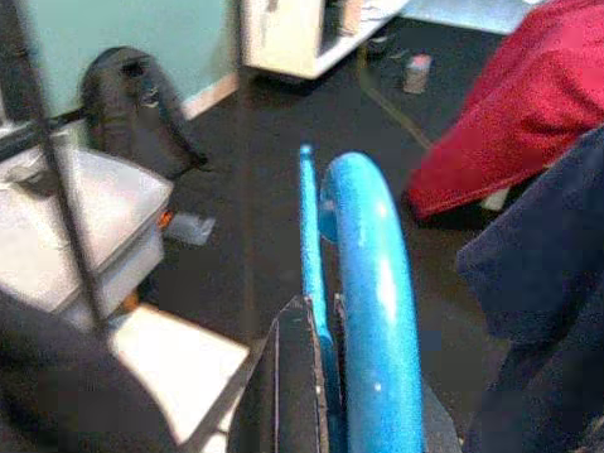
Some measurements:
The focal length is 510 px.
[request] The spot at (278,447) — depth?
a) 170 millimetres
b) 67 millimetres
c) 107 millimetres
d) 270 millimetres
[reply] b)
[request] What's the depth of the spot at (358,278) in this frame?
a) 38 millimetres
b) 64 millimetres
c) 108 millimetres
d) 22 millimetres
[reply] b)
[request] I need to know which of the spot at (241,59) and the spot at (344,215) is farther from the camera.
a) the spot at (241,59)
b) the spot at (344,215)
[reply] a)
